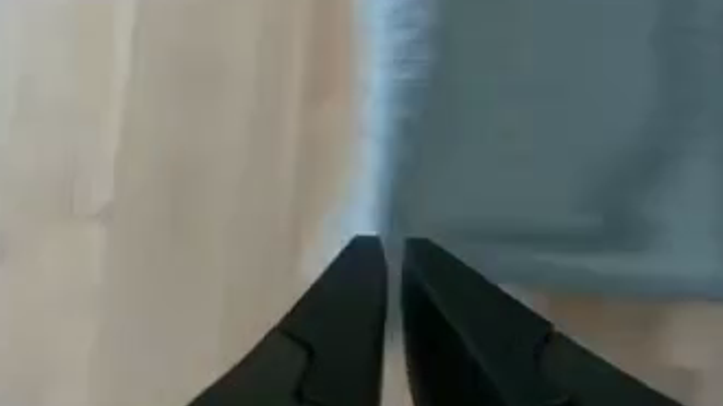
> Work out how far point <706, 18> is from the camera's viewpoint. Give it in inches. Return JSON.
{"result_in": 7.6}
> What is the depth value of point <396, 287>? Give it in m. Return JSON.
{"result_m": 0.103}
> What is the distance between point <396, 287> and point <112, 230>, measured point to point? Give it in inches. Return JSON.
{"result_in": 6.4}
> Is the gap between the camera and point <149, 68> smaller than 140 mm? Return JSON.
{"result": false}
